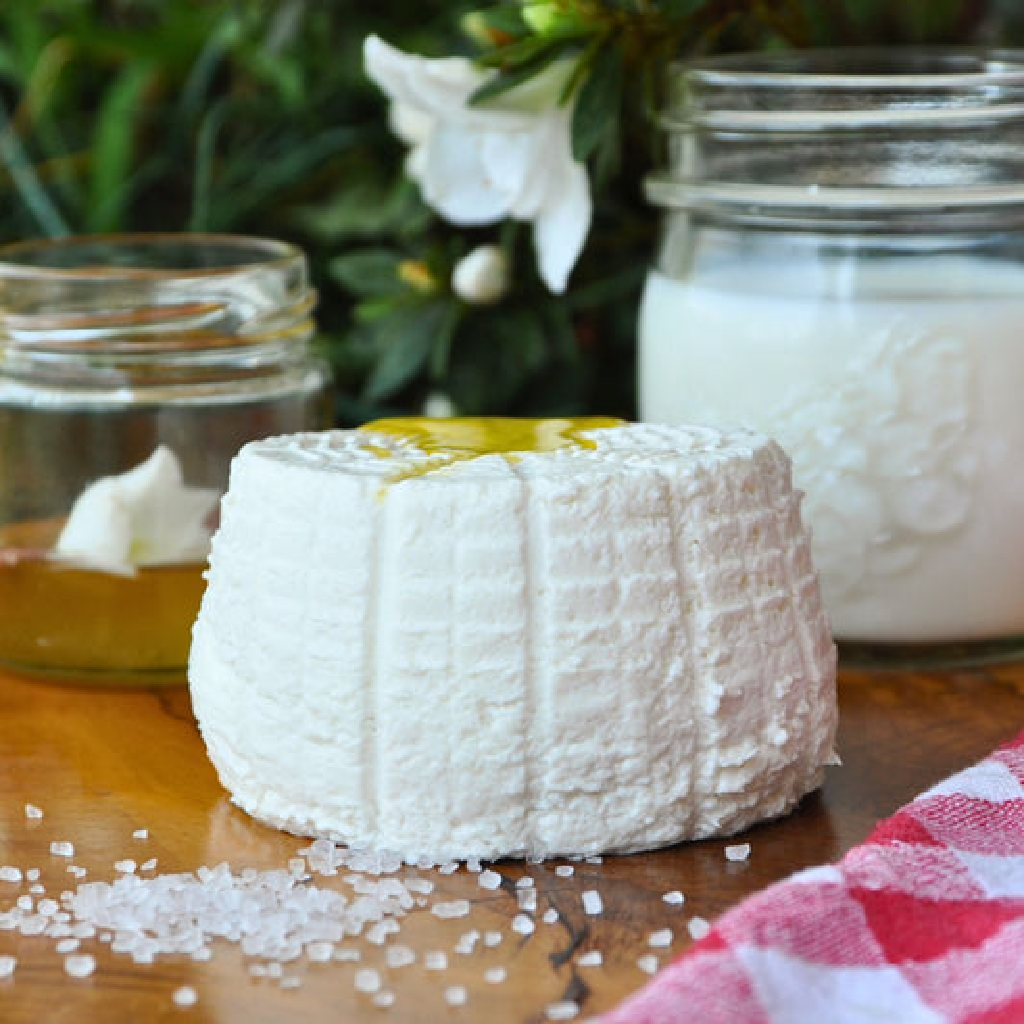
Q1. Is the piece of cheese in honey bigger than the yellow oil pool on cheese, or the other way around?
A1. the piece of cheese in honey

Q2. I'm curious how long the white flower near x=490, y=150 is. No need to be exact.
A2. about 6 centimetres

Q3. Estimate how far the white flower near x=490, y=150 lies from the yellow oil pool on cheese near x=485, y=437 in the physical scene. No need to be exact.
A3. about 11 centimetres

Q4. What's the z-distance of the piece of cheese in honey from the camera? No need to be exact.
A4. about 44 centimetres

